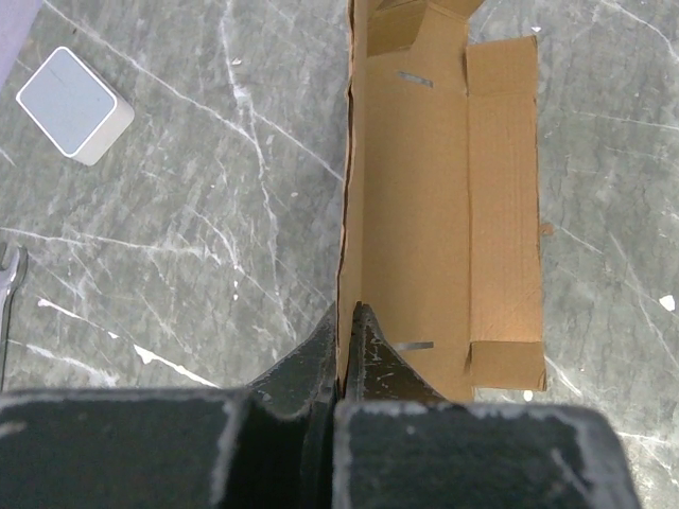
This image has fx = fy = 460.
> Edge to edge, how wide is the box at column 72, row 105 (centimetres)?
It's about 7.1 cm across.
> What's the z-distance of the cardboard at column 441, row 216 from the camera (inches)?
Around 11.6 in.
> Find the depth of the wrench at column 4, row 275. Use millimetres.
I'd estimate 412 mm.
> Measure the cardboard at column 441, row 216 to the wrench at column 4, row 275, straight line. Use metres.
I get 0.400 m.
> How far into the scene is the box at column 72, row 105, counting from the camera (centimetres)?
Depth: 41.0 cm.
